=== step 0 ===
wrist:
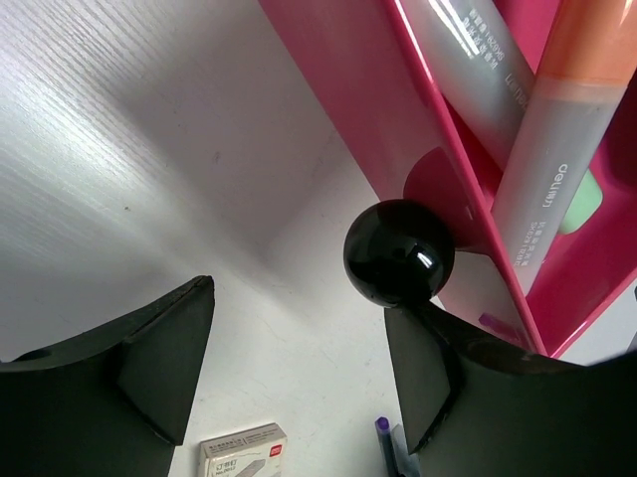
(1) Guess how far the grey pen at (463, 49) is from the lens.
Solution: approximately 0.119 m
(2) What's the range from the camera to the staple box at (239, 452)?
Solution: approximately 0.242 m
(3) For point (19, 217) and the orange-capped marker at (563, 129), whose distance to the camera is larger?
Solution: point (19, 217)
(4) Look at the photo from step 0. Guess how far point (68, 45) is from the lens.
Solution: approximately 0.165 m
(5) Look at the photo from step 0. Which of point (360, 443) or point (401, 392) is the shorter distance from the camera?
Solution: point (401, 392)
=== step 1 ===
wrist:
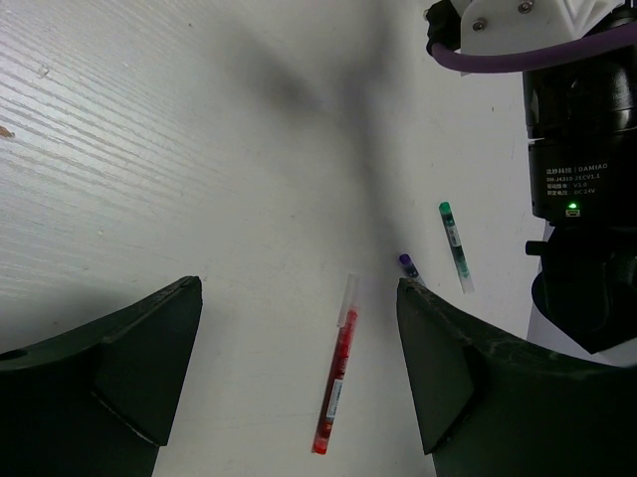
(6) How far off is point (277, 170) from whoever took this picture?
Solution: approximately 0.249 m
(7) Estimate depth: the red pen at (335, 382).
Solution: approximately 0.304 m
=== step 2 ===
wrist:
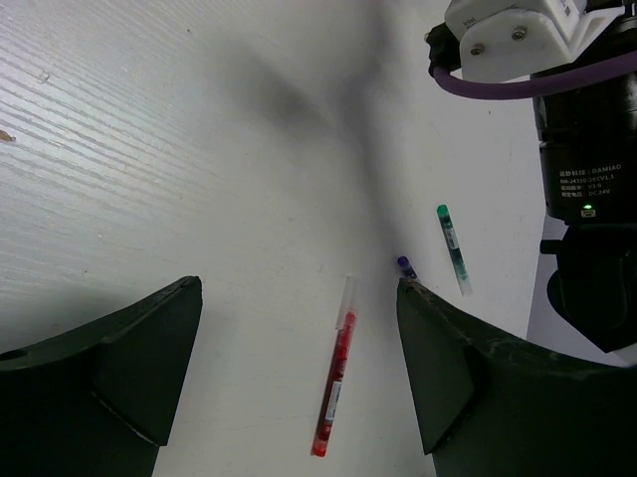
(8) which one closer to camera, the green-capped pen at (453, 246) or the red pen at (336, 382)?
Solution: the red pen
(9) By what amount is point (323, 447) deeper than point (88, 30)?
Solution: approximately 0.134 m
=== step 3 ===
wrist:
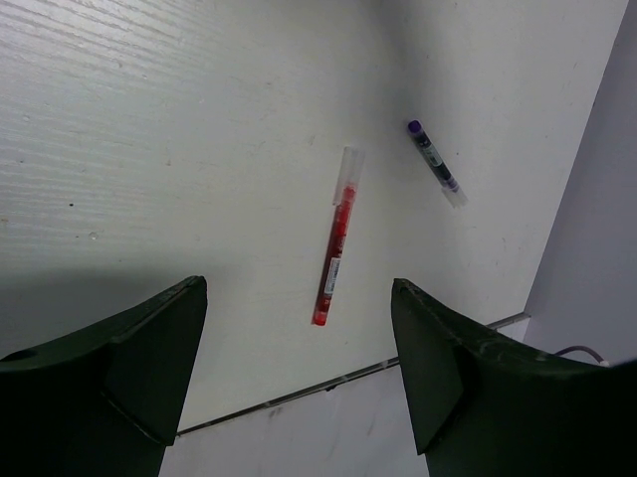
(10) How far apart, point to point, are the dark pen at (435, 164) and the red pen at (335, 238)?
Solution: approximately 0.137 m
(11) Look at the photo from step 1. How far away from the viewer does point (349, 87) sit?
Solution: approximately 0.294 m
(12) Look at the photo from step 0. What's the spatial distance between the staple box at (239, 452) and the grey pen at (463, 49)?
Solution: approximately 0.245 m
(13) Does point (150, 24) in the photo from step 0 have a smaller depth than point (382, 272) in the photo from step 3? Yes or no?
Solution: yes
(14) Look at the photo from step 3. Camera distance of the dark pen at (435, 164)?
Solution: approximately 0.364 m
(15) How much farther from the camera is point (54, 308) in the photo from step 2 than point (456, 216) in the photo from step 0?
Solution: 0.054 m
